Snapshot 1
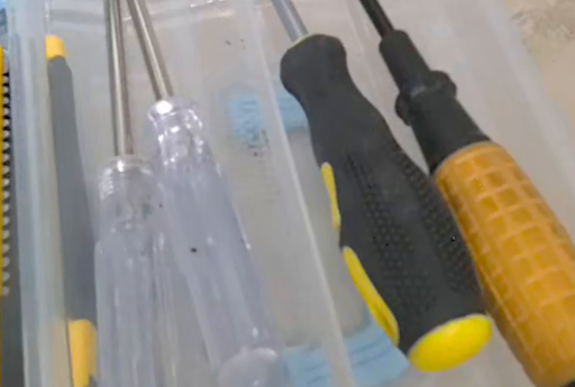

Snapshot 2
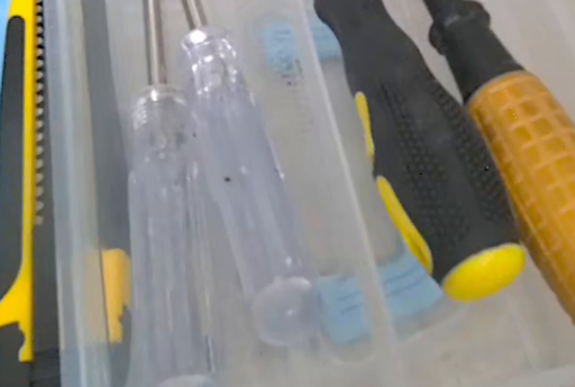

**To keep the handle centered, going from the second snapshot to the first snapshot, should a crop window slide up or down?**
down

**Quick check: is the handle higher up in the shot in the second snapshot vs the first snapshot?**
yes

